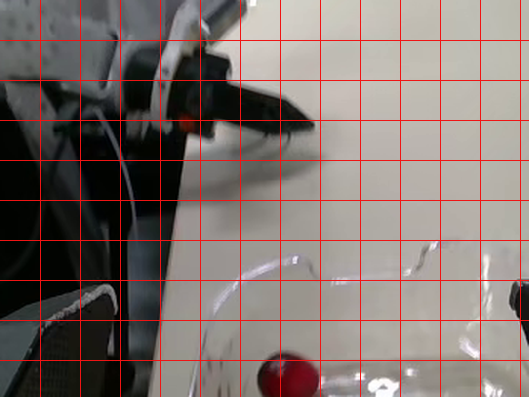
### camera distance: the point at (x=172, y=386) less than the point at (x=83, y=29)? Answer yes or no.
yes

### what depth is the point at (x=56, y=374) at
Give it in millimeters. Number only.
72

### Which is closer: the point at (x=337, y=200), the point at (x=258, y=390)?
point at (x=258, y=390)

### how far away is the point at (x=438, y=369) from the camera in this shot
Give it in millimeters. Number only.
306

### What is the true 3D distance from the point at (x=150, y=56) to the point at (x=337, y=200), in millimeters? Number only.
177

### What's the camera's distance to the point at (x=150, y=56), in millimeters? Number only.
456

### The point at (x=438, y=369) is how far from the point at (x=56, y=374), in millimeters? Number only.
270

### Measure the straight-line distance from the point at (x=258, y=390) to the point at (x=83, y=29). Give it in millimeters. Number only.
301

